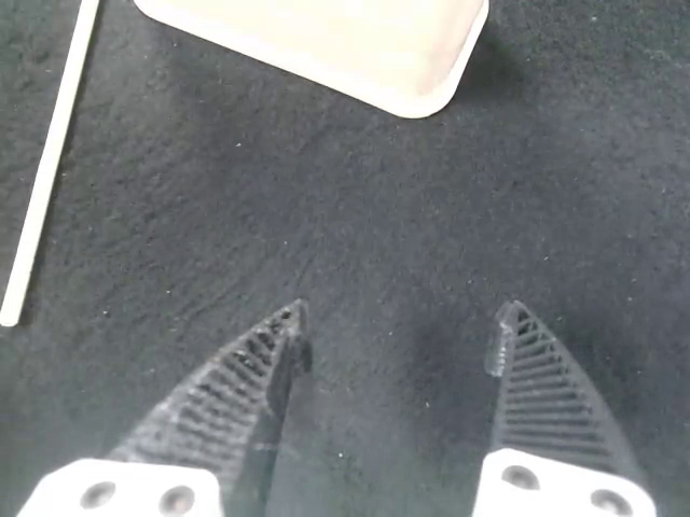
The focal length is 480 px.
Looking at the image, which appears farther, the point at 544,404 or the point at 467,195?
the point at 467,195

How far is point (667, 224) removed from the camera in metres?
0.19

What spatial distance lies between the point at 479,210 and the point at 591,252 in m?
0.04

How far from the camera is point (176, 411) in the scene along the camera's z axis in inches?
3.69

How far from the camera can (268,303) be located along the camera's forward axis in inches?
7.17

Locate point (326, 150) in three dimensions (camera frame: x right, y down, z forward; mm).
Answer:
(-13, -44, 197)

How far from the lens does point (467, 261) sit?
0.19 meters

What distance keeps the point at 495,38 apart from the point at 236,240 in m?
0.14

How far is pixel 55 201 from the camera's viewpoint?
0.623 feet

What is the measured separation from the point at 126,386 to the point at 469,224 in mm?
140

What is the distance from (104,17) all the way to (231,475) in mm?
210

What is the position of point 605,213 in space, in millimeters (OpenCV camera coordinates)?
(97, -18, 192)

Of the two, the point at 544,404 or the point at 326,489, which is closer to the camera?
the point at 544,404

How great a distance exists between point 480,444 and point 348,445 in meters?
0.05

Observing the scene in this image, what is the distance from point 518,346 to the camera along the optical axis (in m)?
0.12

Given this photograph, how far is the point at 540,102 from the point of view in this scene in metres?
0.20

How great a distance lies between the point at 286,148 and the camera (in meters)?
0.20

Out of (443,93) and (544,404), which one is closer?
(544,404)

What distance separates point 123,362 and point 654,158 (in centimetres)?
22.1

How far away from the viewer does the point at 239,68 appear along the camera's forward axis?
0.20 m

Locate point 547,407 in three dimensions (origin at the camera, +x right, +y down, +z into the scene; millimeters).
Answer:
(38, 30, 99)
